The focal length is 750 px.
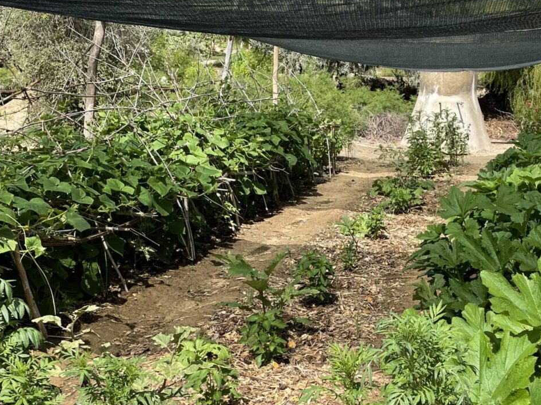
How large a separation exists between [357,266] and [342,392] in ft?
8.11

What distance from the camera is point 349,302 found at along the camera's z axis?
5457mm

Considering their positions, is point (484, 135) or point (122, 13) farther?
point (484, 135)

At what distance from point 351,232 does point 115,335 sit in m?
2.92

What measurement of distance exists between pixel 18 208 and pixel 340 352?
271cm

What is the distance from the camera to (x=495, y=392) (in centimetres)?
210

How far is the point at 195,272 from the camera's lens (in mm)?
6209

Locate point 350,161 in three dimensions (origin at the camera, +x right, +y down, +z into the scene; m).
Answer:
(1.49, -0.75, 13.77)

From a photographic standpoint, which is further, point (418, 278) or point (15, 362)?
point (418, 278)

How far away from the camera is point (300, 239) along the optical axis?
749cm

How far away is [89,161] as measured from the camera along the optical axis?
5.57 meters

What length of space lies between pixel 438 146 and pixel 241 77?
6085 mm

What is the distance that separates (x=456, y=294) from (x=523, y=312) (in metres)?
1.12

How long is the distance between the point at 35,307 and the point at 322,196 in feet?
19.7

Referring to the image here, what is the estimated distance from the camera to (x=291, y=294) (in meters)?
4.78

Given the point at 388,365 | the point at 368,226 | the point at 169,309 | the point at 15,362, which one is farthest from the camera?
the point at 368,226

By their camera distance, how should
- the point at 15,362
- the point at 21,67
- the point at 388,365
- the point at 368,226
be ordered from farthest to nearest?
the point at 21,67
the point at 368,226
the point at 15,362
the point at 388,365

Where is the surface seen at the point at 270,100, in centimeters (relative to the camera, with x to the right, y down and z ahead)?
(3, -139, 1062)

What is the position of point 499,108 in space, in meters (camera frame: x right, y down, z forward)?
(6.78, -2.78, 21.84)

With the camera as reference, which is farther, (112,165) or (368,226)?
(368,226)

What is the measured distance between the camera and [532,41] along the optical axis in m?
5.66

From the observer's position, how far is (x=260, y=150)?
8.10 meters

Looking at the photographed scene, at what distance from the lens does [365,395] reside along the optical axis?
2.51m
